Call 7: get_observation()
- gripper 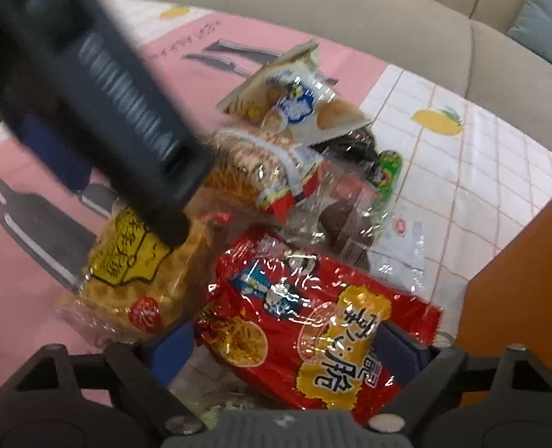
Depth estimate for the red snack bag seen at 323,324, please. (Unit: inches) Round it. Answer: From the viewpoint of this photo, the red snack bag seen at 323,324 is 6 inches away.
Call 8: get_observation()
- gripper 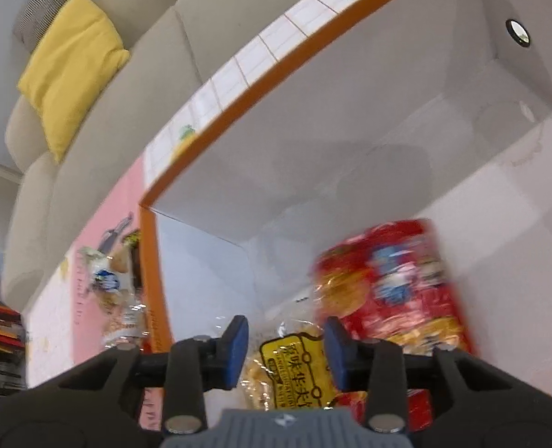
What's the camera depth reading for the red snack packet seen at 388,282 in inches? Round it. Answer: The distance from the camera to the red snack packet seen at 388,282 is 7 inches.
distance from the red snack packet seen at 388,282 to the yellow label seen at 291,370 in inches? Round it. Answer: Straight-line distance, the red snack packet seen at 388,282 to the yellow label seen at 291,370: 3 inches.
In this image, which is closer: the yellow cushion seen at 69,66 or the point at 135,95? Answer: Out of the yellow cushion seen at 69,66 and the point at 135,95, closest to the camera is the point at 135,95.
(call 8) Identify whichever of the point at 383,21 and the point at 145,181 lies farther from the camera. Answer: Out of the point at 383,21 and the point at 145,181, the one further from the camera is the point at 145,181.
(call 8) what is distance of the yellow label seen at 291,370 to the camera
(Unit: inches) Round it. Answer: Looking through the camera, the yellow label seen at 291,370 is about 7 inches away.
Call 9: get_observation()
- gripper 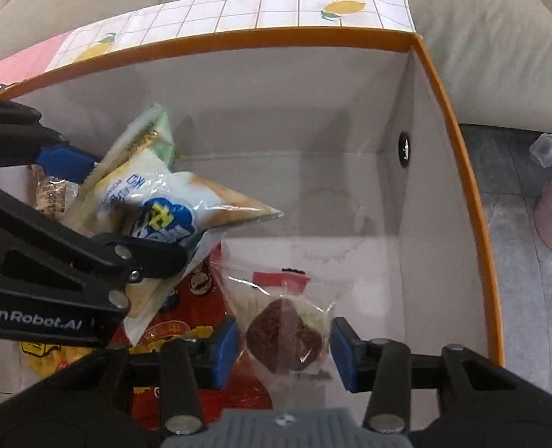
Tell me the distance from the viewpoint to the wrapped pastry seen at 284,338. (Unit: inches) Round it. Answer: As far as I can tell, the wrapped pastry seen at 284,338 is 5 inches from the camera.
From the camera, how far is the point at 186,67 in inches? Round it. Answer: The camera sees the point at 186,67 at a depth of 7 inches.
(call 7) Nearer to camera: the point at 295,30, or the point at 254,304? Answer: Between the point at 295,30 and the point at 254,304, the lens is nearest to the point at 254,304.
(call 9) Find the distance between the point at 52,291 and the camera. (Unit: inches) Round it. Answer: The range from the camera to the point at 52,291 is 3 inches.
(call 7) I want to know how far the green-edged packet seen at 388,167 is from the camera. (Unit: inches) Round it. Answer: Measured from the camera, the green-edged packet seen at 388,167 is 10 inches away.
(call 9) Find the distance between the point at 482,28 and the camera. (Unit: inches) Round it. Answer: The depth at the point at 482,28 is 17 inches.
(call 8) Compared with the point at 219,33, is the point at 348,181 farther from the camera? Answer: No
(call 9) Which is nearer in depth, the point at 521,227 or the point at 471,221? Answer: Between the point at 521,227 and the point at 471,221, the one more in the foreground is the point at 471,221.
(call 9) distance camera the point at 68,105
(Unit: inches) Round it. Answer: The point at 68,105 lies at roughly 8 inches from the camera.
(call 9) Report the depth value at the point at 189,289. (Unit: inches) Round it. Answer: The z-distance from the camera to the point at 189,289 is 8 inches.
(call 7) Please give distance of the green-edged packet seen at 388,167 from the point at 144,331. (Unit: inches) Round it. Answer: The estimated distance from the point at 144,331 to the green-edged packet seen at 388,167 is 8 inches.
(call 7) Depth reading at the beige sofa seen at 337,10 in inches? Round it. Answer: As far as I can tell, the beige sofa seen at 337,10 is 21 inches from the camera.
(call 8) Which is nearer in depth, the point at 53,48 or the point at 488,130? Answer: Measured from the camera, the closer of the point at 53,48 and the point at 488,130 is the point at 488,130.
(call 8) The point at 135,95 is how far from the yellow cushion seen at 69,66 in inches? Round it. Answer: The yellow cushion seen at 69,66 and the point at 135,95 are 17 inches apart.
